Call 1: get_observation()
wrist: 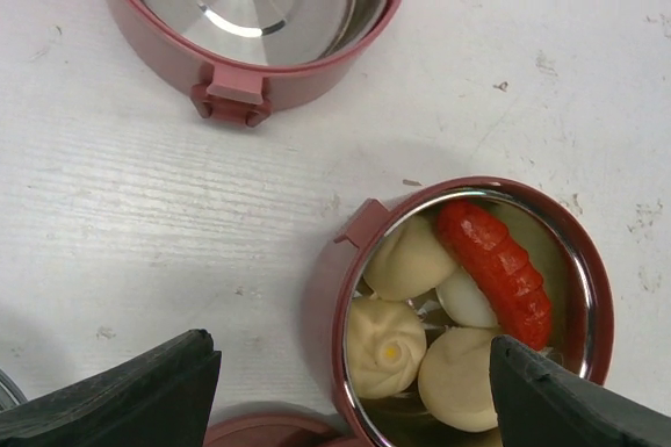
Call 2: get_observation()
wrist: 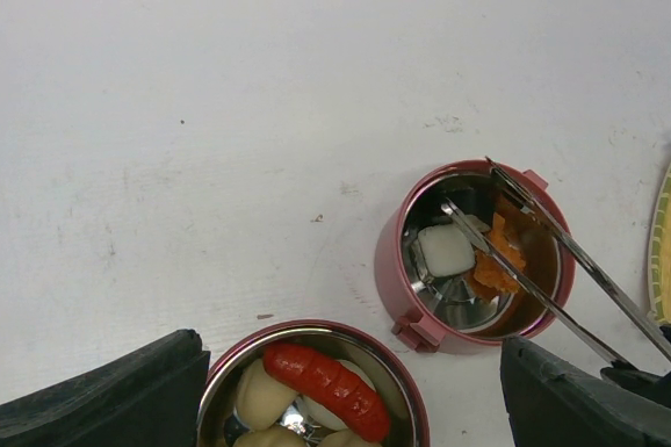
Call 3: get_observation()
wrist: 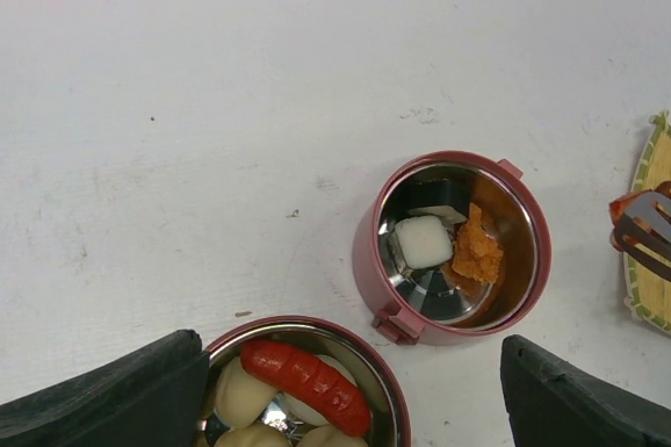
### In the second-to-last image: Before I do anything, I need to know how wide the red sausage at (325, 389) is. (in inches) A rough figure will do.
1 in

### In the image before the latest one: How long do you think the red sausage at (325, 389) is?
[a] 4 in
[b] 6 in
a

